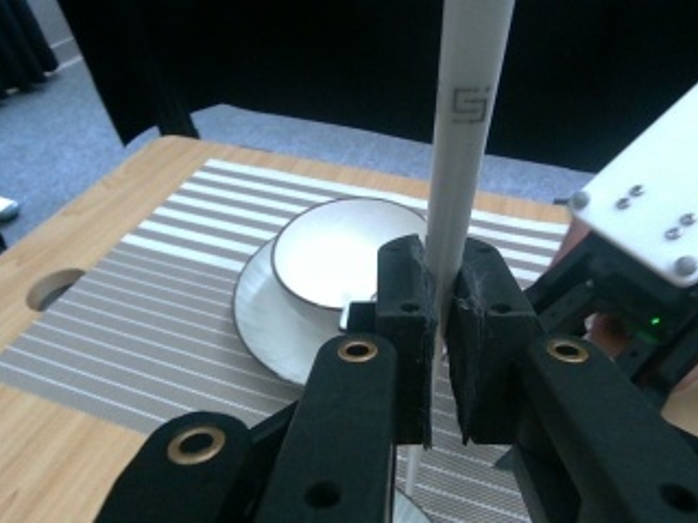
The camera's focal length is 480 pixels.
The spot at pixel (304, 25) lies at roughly 1.3 metres from the camera.
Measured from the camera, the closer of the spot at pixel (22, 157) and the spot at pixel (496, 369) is the spot at pixel (496, 369).
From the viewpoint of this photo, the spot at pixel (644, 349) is 0.2 metres away.
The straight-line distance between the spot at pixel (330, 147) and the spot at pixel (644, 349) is 1.5 metres.
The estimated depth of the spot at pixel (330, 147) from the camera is 1.7 metres.
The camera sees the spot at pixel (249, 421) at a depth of 0.3 metres.
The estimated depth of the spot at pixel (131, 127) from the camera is 1.4 metres.
